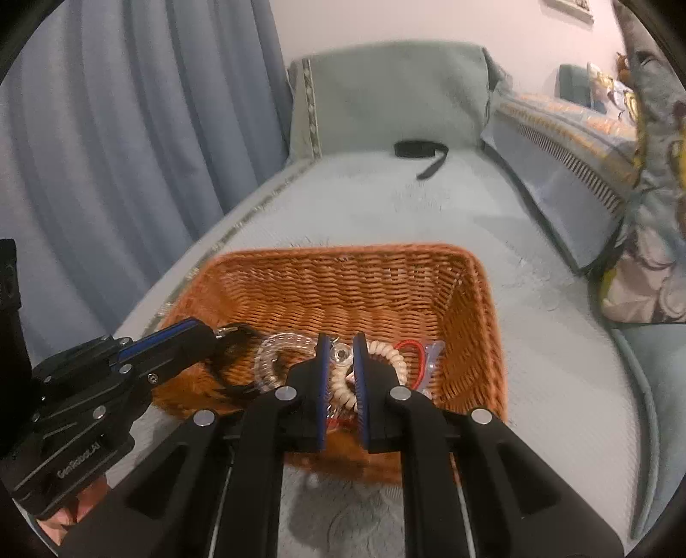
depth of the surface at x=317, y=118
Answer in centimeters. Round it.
Close to 88 centimeters.
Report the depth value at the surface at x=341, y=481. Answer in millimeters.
150 millimeters or so.
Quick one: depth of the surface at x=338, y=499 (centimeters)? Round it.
The depth is 14 centimeters.
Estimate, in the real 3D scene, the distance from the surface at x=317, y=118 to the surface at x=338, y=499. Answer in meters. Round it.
Roughly 1.07 meters in a straight line.
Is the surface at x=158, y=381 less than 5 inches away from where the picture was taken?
yes
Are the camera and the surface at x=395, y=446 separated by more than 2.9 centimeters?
yes
